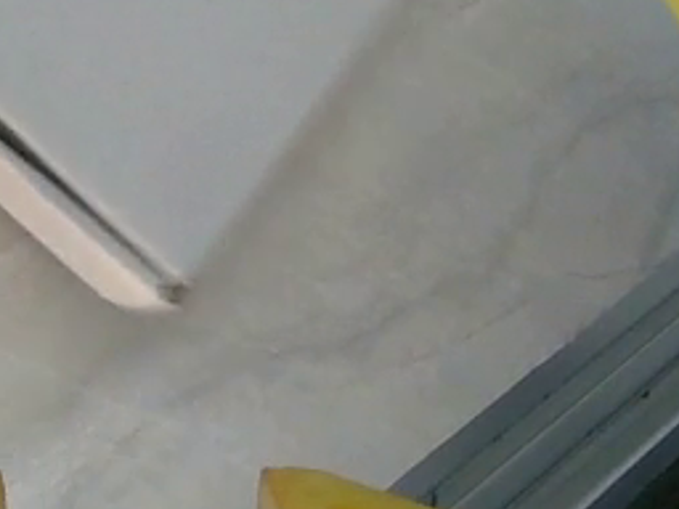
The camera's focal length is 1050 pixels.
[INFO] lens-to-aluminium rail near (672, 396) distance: 323 mm.
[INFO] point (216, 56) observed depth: 185 mm.
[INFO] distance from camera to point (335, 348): 249 mm.
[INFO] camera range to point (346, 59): 200 mm.
